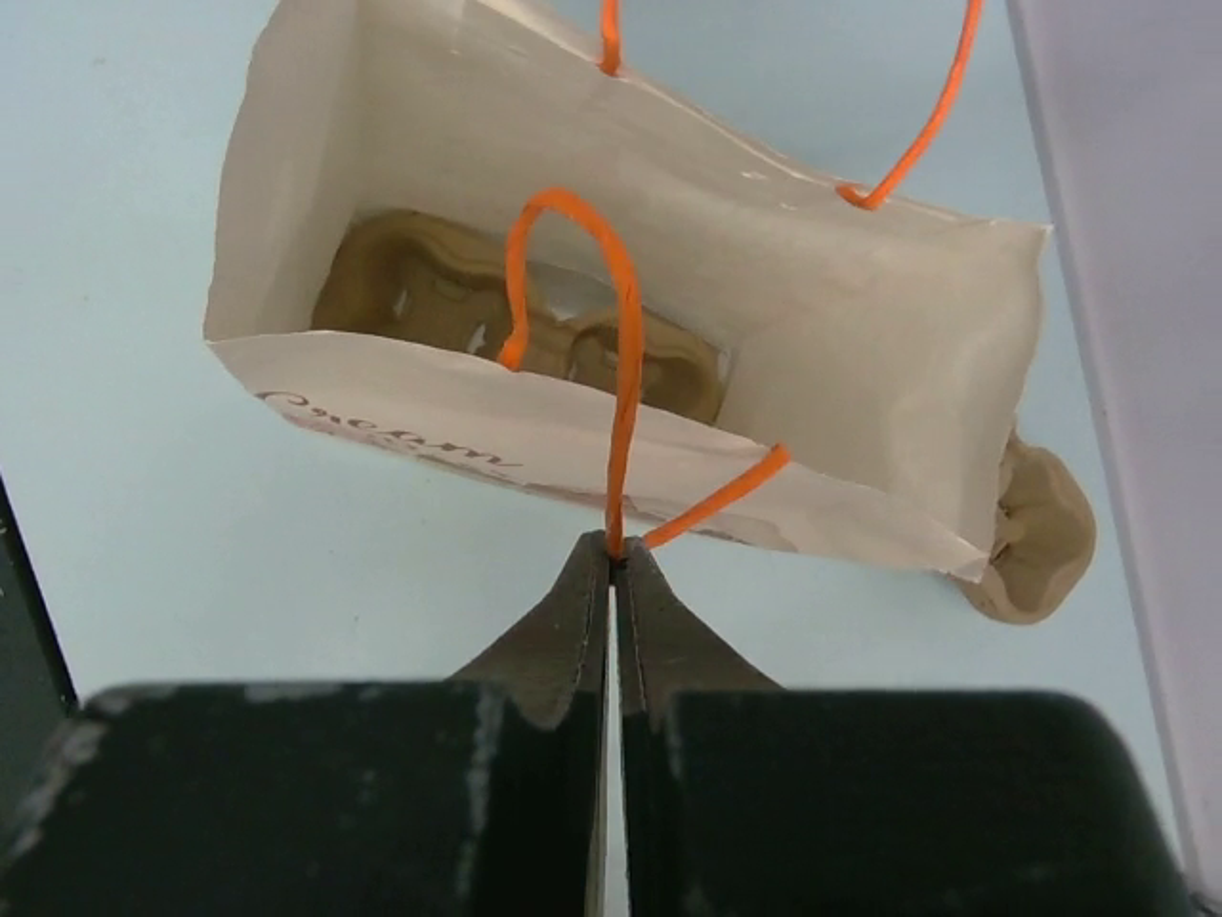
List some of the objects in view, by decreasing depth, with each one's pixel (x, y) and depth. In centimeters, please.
- brown molded pulp object: [1045, 522]; 51.7 cm
- brown molded pulp object: [405, 276]; 38.7 cm

